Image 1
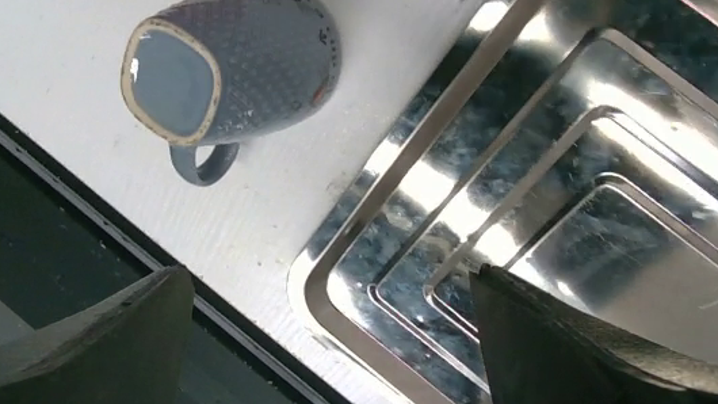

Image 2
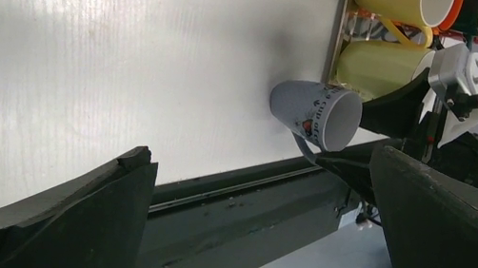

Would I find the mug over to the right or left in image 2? right
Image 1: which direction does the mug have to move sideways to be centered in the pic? right
